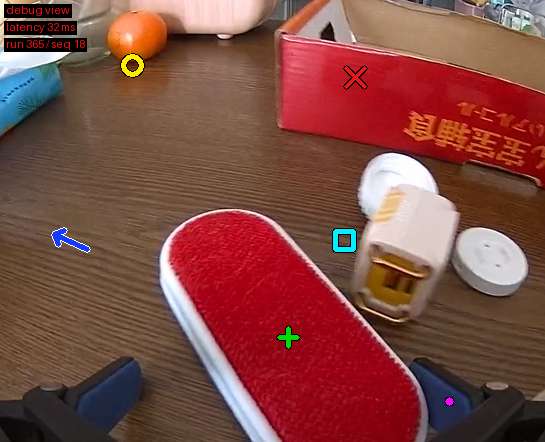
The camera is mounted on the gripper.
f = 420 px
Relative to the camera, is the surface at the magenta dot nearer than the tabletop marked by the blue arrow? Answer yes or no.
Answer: yes
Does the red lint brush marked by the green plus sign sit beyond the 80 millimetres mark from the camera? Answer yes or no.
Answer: yes
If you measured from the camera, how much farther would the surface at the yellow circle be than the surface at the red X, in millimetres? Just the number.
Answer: 158
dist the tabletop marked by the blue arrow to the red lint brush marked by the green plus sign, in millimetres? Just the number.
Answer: 150
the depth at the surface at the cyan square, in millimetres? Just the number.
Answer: 208
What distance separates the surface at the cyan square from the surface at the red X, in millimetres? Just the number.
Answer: 106
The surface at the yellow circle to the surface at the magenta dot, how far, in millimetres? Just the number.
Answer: 419
